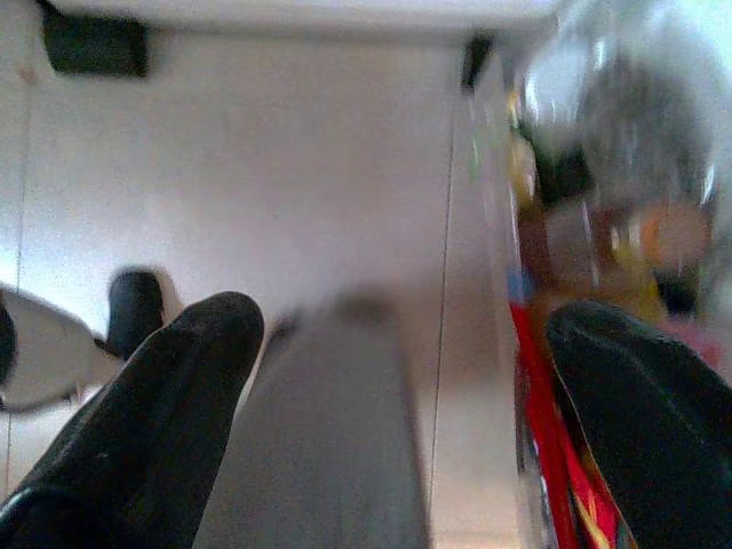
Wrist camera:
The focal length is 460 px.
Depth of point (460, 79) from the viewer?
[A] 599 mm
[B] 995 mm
A

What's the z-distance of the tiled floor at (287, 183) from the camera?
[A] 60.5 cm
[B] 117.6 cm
A

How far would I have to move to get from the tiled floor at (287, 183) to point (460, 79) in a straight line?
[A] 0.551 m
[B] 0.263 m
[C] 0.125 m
B

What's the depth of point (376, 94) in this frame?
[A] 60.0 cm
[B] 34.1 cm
A

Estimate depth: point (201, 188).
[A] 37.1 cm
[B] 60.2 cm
B

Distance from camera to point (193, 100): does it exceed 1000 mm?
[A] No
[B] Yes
A

